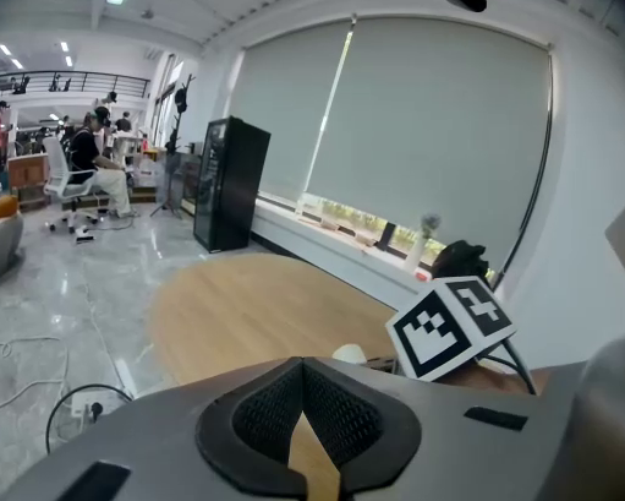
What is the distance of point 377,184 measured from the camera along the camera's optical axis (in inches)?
54.42

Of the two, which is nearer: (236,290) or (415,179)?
(236,290)

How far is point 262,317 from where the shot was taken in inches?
12.89

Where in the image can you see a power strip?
(85, 415)

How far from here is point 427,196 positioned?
120.5 cm

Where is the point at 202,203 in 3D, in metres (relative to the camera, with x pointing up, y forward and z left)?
(0.405, 1.387, 0.910)

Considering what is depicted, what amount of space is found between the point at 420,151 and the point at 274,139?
143.0 centimetres

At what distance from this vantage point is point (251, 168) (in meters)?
1.384

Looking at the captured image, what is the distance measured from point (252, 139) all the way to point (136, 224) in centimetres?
148.2

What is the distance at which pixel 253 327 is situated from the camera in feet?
0.974

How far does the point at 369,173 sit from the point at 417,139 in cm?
43.9

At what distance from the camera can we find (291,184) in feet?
5.926

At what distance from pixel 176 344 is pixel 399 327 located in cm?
29.1

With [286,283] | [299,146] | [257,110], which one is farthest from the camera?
[257,110]

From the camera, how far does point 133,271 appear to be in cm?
87.8

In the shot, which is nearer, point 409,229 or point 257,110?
point 409,229

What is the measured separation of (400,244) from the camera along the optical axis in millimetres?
1480

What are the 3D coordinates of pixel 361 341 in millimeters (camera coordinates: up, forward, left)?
(-182, 345, -101)
